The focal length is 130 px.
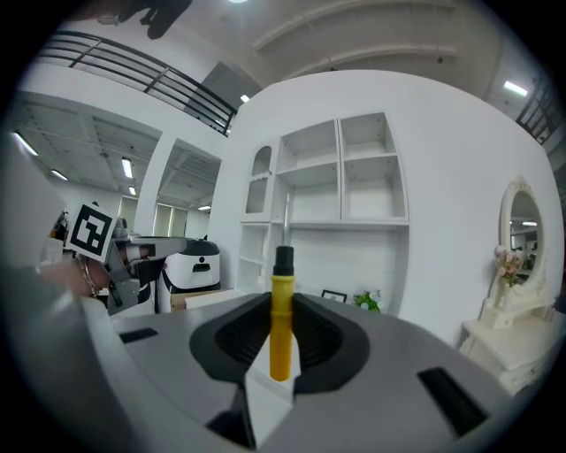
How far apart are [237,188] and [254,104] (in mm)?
1586

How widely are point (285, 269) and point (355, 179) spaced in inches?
32.82

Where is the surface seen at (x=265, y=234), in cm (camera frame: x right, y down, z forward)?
(-16.7, 6.3, 112.9)

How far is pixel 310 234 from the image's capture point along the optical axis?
0.91m

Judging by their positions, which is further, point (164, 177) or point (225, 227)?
point (164, 177)

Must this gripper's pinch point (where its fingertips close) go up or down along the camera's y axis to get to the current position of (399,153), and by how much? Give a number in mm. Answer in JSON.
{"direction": "up", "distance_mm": 389}

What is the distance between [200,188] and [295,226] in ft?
13.05

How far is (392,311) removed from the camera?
468mm

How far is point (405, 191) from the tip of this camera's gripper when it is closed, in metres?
0.63

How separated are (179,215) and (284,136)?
675.1 cm

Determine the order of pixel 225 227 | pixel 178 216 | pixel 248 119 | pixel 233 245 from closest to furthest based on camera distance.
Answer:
pixel 233 245
pixel 225 227
pixel 248 119
pixel 178 216

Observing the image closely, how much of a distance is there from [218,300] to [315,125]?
4.100 ft

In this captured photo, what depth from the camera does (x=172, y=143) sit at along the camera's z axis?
127.5 cm

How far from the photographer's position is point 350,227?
667 mm

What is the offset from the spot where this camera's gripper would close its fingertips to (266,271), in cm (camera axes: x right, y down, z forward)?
(-10.4, 20.6, 65.7)

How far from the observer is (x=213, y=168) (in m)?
2.45

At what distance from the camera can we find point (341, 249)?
777 millimetres

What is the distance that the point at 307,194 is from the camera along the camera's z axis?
0.96 metres

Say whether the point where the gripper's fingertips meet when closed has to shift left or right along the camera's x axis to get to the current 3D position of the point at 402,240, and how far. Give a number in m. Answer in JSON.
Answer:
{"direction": "right", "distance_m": 0.546}

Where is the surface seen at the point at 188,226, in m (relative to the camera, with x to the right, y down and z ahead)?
(-4.593, -0.073, 5.530)

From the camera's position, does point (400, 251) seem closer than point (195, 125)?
Yes

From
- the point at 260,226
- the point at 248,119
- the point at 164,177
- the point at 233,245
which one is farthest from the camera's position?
the point at 164,177

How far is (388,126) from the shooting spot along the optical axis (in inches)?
18.86

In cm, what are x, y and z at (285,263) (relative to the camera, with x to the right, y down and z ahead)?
(0.0, 2.9, 10.6)

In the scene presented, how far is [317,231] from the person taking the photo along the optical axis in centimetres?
88.0

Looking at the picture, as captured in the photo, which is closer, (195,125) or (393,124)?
(393,124)

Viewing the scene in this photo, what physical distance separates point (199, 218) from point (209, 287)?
5597 mm
